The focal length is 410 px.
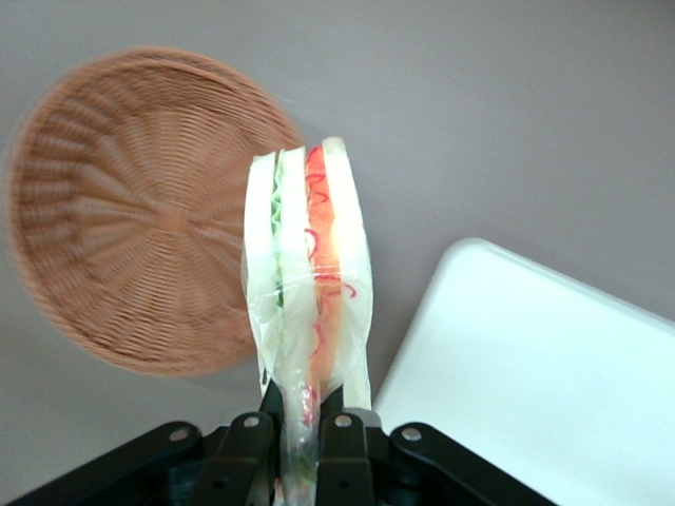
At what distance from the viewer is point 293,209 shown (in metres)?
0.143

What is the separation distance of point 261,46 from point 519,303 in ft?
1.182

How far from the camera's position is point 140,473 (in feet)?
0.313

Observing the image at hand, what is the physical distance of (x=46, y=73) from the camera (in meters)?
0.407

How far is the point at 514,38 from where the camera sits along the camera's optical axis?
38.5 centimetres

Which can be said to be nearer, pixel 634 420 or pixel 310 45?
pixel 310 45

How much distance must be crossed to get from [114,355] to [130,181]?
6.64 inches

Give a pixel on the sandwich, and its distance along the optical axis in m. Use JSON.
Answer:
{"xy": [308, 285], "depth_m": 0.132}

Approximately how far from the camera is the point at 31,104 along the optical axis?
41.2cm

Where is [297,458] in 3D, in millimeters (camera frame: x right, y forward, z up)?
(-13, 121, -59)

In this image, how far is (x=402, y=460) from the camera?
104mm

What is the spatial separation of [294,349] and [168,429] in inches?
1.63

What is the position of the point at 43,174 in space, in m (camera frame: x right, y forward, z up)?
(-0.279, 0.382, 0.079)

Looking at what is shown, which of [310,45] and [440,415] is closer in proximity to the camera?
[310,45]

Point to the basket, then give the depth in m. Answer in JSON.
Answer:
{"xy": [137, 212], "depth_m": 0.406}

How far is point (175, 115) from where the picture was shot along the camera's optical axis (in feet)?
1.289

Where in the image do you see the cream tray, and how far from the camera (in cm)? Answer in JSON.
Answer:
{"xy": [548, 370], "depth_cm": 41.9}

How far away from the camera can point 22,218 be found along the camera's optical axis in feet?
1.241
